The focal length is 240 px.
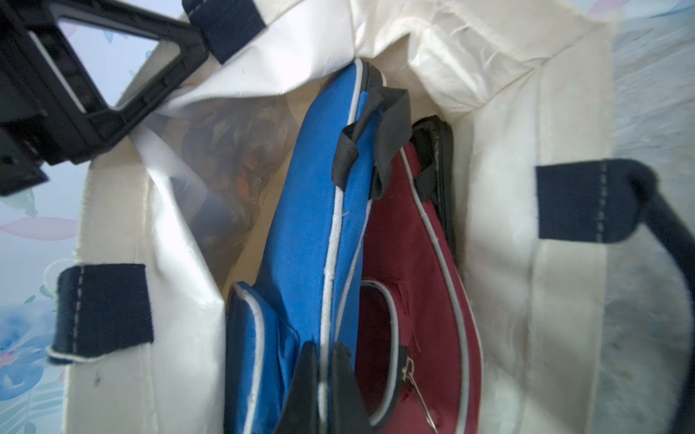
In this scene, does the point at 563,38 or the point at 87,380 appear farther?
the point at 563,38

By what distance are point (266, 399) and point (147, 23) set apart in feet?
0.54

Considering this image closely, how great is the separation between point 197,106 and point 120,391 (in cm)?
14.5

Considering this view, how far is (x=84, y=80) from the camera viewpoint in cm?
10.4

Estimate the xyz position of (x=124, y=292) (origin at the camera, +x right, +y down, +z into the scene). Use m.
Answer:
(-0.092, 0.031, 0.108)

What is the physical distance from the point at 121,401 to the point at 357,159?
5.26 inches

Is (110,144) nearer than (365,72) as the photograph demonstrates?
Yes

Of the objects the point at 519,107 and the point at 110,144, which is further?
the point at 519,107

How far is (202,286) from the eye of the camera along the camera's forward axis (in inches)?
4.89

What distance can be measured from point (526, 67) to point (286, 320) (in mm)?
170

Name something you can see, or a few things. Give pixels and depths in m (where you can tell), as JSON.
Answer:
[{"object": "canvas bag", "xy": [500, 225]}, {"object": "blue case", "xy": [311, 210], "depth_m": 0.120}]

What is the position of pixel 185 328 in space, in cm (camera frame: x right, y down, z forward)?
(-7.1, 5.0, 11.8)

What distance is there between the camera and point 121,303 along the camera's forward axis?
106 mm

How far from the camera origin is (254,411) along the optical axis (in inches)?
3.94

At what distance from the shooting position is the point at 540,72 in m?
0.12

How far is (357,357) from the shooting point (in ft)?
0.51

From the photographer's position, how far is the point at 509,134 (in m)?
0.14

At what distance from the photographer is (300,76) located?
5.97 inches
